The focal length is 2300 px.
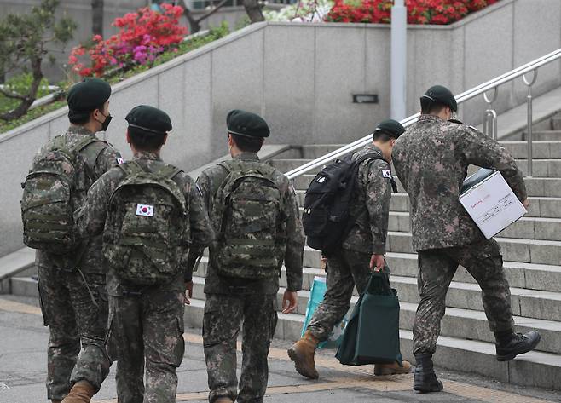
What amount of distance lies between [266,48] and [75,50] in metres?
5.39

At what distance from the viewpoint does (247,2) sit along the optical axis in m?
34.0

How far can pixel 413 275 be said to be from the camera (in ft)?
68.8

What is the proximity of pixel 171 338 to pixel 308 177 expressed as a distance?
49.6 ft

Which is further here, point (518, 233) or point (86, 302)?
point (518, 233)

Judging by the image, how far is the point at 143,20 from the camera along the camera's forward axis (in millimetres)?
34062

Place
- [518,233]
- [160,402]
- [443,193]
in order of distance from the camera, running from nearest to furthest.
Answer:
[160,402]
[443,193]
[518,233]

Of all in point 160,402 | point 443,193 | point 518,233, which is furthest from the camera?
point 518,233

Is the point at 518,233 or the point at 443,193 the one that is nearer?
the point at 443,193

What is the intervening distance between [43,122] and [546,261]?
11.0 m

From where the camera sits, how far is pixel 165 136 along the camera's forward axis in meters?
12.4

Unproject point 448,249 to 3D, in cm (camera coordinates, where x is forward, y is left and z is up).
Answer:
(1552, -113, -32)

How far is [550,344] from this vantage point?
1648 centimetres

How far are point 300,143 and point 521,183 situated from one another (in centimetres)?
1535

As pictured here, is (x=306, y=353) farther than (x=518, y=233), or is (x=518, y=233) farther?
(x=518, y=233)

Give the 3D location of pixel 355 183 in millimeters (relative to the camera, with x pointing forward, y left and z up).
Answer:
(16641, -545, 129)

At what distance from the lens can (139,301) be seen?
12203 millimetres

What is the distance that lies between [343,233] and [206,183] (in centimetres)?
332

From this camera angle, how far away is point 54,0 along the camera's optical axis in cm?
3403

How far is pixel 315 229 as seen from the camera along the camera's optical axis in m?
16.6

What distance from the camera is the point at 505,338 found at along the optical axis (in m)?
15.8

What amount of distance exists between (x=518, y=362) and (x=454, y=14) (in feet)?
48.6

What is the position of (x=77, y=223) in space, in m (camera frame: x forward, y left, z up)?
(12.53, 1.11, -0.12)
